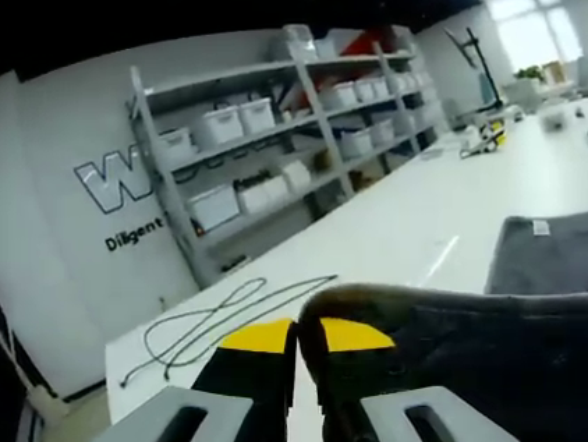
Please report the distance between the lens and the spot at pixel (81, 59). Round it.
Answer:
Around 189 cm.
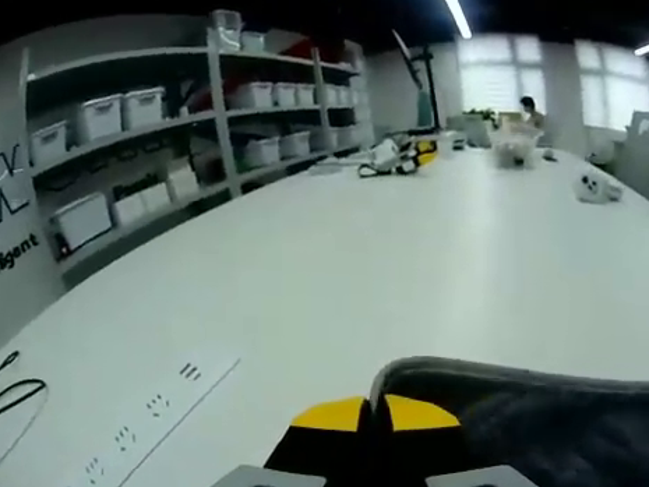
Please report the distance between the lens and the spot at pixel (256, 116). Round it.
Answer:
Around 306 cm.
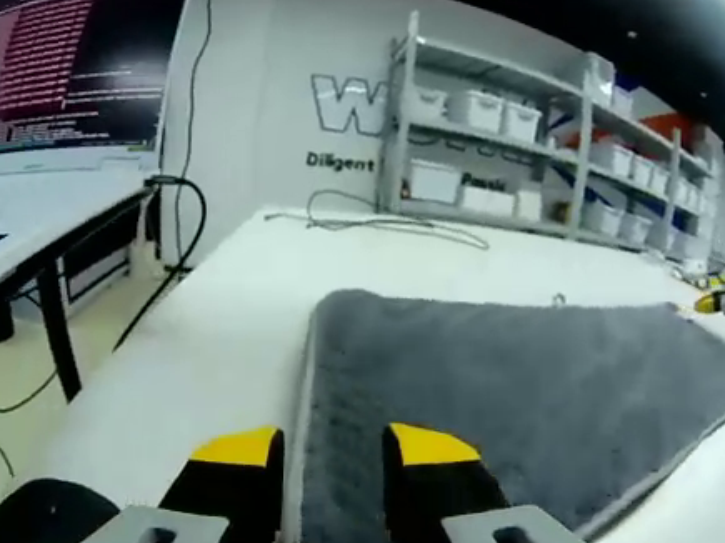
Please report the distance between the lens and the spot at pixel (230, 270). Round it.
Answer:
Around 44 cm.
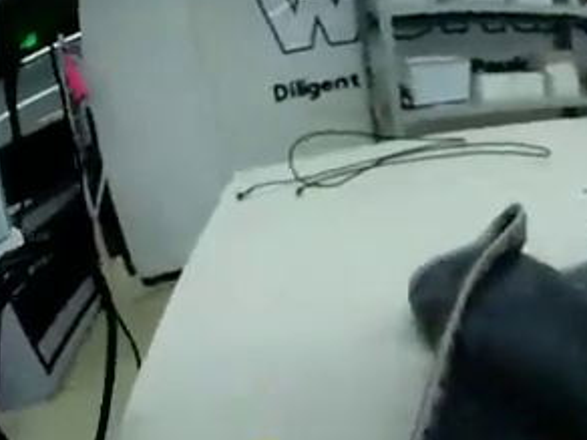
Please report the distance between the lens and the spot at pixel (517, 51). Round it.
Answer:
Around 250 cm.
